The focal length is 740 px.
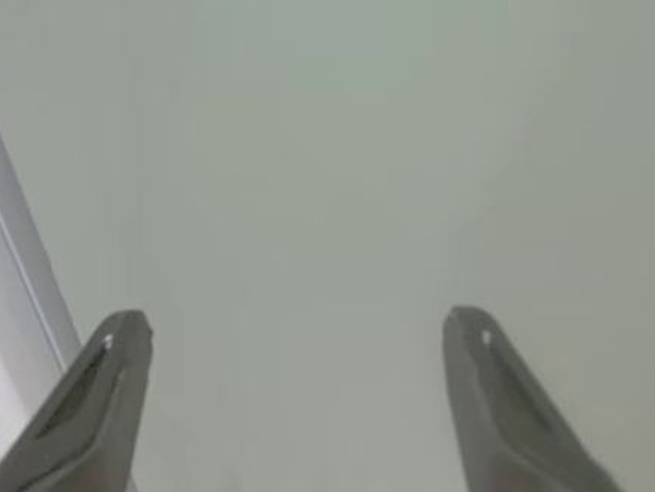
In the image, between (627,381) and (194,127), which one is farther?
(627,381)

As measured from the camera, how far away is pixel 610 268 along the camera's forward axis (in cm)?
36.6

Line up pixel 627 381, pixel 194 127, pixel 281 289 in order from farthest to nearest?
pixel 627 381
pixel 281 289
pixel 194 127

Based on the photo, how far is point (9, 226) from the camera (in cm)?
32.4

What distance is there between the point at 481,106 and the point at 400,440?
0.652 ft

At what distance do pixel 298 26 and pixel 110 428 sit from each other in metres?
0.23

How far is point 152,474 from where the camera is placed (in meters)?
0.41

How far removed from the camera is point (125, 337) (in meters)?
0.10

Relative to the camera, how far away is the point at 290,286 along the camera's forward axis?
35.1 centimetres

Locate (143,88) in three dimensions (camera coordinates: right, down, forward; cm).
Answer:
(-7.3, -6.3, 29.3)

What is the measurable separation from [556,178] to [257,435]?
20.6 cm

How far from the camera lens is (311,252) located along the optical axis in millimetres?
342

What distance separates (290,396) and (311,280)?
0.07m

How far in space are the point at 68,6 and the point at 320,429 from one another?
24.9cm

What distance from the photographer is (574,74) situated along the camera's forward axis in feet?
1.02

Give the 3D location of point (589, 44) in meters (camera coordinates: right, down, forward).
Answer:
(0.105, -0.081, 0.304)

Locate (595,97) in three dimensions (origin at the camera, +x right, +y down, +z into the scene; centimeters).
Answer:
(11.2, -6.2, 31.6)

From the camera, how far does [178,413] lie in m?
0.39

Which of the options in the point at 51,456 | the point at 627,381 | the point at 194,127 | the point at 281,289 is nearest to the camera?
the point at 51,456

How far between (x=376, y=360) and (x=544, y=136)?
0.14 m

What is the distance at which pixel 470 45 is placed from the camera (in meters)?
0.30

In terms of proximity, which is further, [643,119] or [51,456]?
[643,119]
